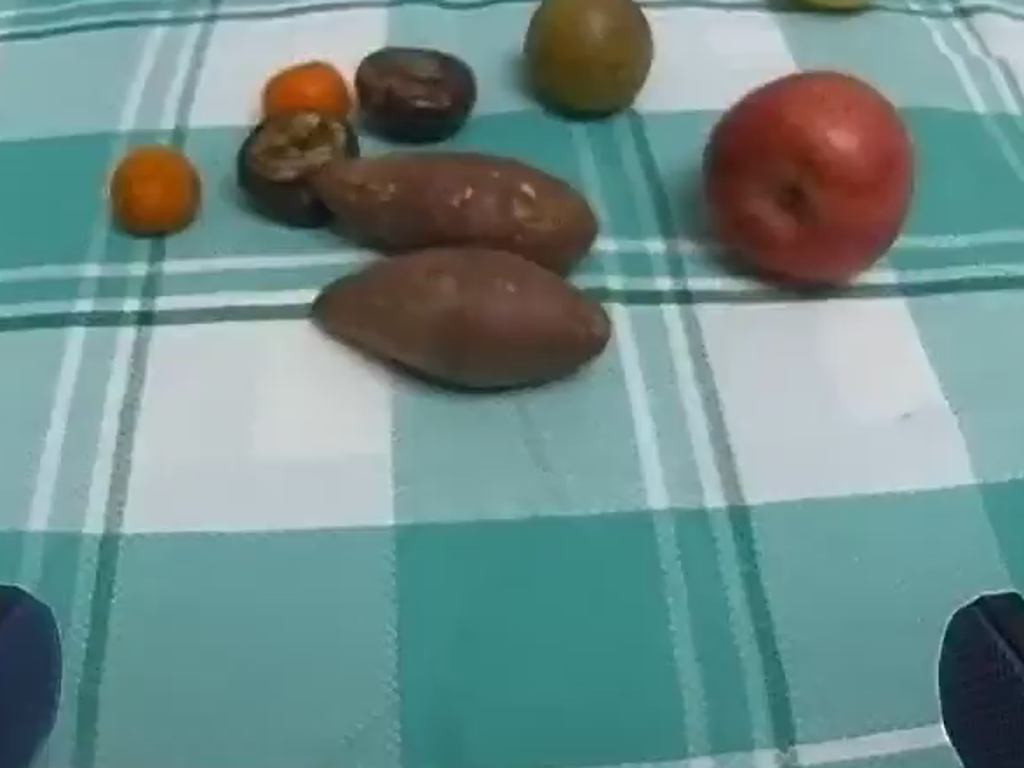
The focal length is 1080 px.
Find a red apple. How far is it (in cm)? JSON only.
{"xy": [812, 157], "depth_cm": 31.0}
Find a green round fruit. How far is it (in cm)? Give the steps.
Location: (589, 39)
Edge pixels: (525, 49), (652, 49)
Span in the image = 652 − 525 = 127 px
Actual span ≈ 4.7 cm
Depth = focal length × actual span / span in the image = 1080 × 4.7 / 127 = 40.0 cm
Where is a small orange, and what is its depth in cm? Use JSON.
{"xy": [154, 188], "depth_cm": 35.0}
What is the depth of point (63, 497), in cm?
28.9
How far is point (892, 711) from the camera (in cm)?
24.6
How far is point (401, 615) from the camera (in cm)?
26.7
